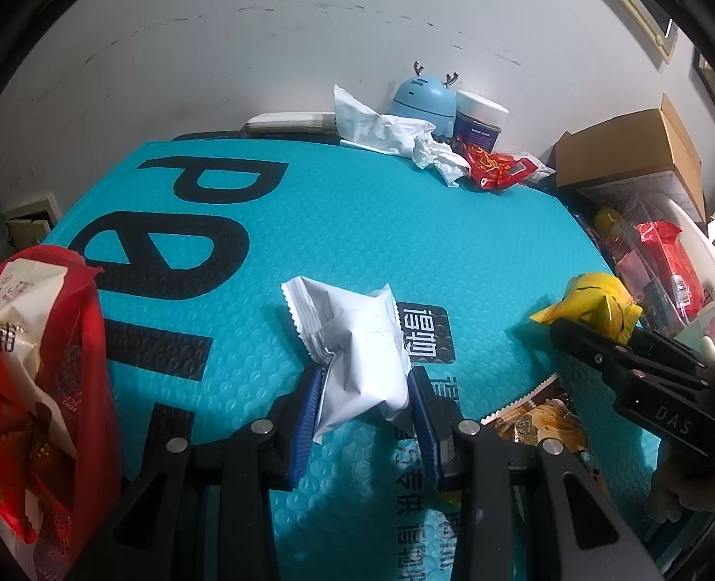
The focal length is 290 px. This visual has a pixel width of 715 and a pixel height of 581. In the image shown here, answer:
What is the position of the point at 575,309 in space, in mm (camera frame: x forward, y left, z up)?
(135, -130, -11)

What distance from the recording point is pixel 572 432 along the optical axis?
0.327 feet

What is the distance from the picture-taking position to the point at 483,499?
44 millimetres

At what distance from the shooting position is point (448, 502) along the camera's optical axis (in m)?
0.094

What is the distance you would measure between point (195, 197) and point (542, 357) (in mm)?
287

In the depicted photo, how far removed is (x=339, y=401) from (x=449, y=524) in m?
0.076

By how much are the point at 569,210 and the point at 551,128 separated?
0.154 meters

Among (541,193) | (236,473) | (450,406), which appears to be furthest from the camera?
(541,193)

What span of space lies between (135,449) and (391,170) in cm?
30.3

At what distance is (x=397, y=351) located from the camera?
0.353 ft

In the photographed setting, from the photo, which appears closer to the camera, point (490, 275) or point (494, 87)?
point (490, 275)

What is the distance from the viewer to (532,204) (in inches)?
11.67

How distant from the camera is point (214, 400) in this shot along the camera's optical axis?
110 mm

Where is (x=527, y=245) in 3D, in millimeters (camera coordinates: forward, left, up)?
(234, -159, 43)

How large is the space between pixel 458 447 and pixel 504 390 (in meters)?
0.087

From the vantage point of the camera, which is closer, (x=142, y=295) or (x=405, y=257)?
(x=142, y=295)

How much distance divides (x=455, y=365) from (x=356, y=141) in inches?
10.63

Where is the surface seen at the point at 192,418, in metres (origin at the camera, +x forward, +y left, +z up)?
(0.102, 0.073, -0.056)

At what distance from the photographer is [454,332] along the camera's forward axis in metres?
0.157

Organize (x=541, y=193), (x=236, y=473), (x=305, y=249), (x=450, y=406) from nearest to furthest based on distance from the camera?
(x=236, y=473) < (x=450, y=406) < (x=305, y=249) < (x=541, y=193)

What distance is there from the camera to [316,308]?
11.8cm

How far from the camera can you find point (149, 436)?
91 millimetres

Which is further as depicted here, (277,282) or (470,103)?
(470,103)
